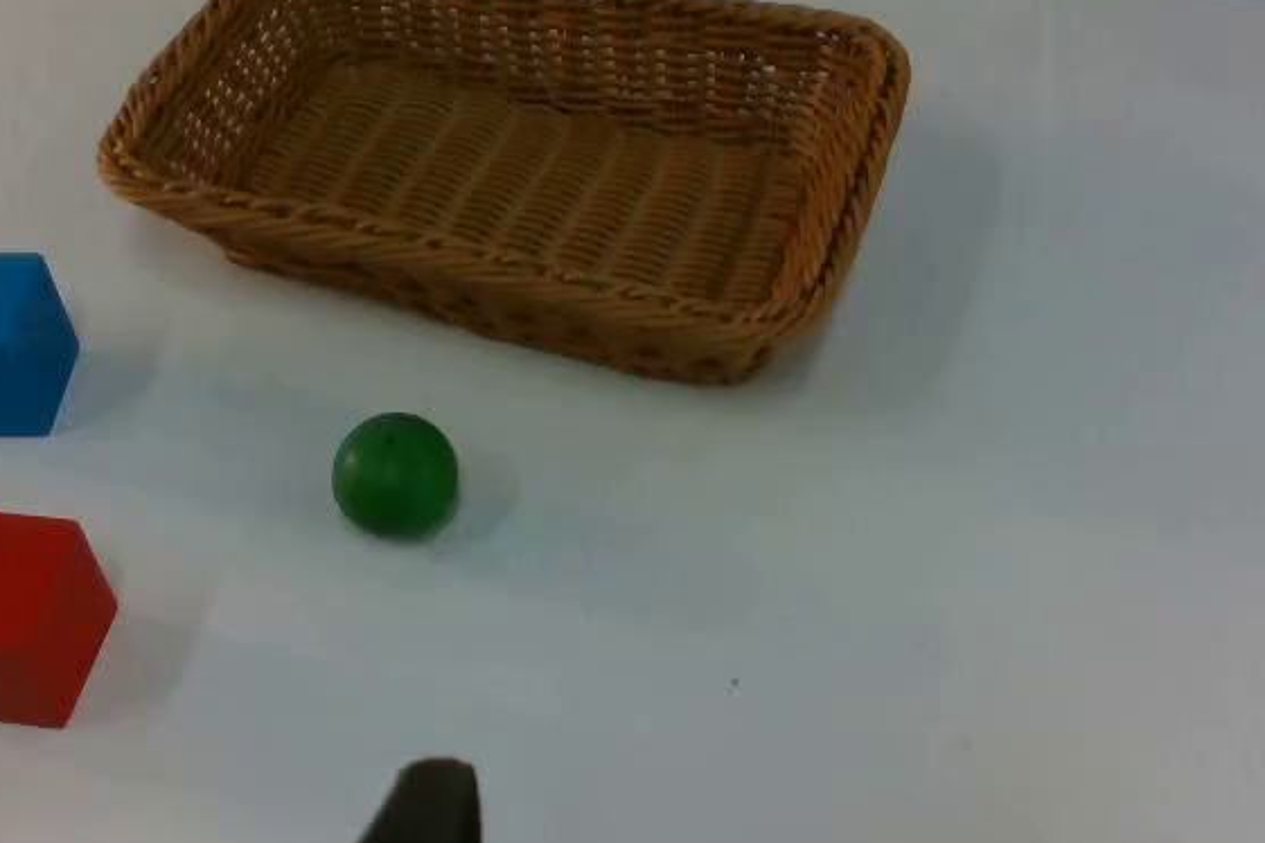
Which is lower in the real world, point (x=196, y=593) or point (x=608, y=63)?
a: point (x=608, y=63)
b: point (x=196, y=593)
b
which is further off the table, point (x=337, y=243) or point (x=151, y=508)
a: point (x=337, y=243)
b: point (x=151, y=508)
a
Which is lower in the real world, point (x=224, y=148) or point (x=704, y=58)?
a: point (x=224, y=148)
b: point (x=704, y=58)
a
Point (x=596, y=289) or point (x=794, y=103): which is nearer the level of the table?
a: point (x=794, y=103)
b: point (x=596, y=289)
a
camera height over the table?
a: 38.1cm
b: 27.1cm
a
